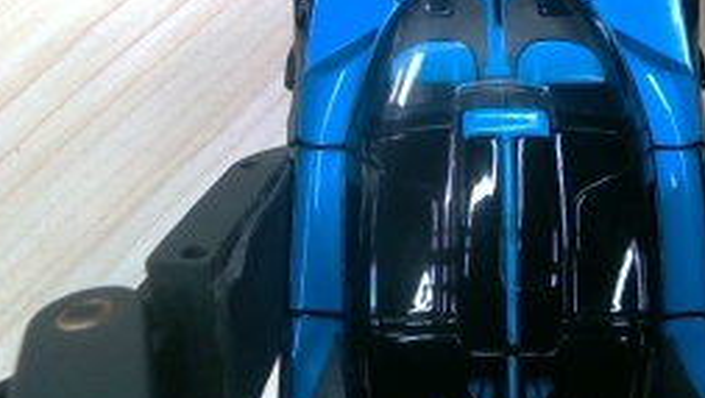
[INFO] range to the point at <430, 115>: 78 mm
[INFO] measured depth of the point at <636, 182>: 74 mm
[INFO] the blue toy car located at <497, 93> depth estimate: 78 mm
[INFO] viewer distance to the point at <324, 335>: 78 mm
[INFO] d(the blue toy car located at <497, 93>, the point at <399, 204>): 20 mm
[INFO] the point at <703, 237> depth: 75 mm
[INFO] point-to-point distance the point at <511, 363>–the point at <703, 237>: 32 mm
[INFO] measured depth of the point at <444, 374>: 70 mm
